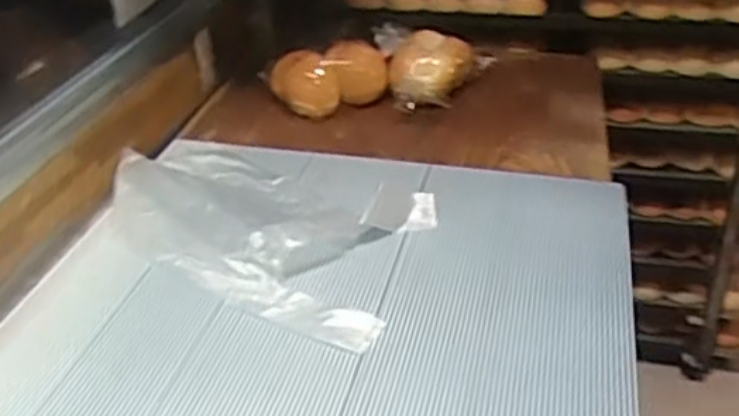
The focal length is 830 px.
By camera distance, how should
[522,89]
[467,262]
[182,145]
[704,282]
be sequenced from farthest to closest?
[704,282], [522,89], [182,145], [467,262]

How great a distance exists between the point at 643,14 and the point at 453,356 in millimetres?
936

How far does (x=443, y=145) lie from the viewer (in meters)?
1.18

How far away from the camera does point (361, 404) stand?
725 mm

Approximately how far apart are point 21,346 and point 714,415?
1350 millimetres

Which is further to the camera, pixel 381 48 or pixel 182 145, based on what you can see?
pixel 381 48

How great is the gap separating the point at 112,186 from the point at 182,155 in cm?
12.1

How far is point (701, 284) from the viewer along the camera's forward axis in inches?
65.23

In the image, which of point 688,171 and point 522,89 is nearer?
point 522,89

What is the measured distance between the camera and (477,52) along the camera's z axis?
4.443 feet

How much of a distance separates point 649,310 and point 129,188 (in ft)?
3.78

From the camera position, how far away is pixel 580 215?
960mm

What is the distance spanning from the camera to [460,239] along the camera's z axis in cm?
92.1

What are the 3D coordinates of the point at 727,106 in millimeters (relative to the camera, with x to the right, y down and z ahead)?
(643, -183, 1486)

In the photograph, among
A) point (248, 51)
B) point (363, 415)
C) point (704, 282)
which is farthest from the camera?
point (704, 282)

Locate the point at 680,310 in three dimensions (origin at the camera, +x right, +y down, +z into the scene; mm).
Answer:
(636, 210, 1698)

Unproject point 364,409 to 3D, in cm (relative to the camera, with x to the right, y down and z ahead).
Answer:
(-0.4, 17.5, 72.1)

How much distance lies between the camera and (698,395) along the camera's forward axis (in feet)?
5.57

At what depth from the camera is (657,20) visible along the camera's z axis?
4.835 ft

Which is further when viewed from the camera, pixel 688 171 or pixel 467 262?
pixel 688 171

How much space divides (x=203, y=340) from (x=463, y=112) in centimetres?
57.7

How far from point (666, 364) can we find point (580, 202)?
921mm

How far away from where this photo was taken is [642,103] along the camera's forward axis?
1.52 m
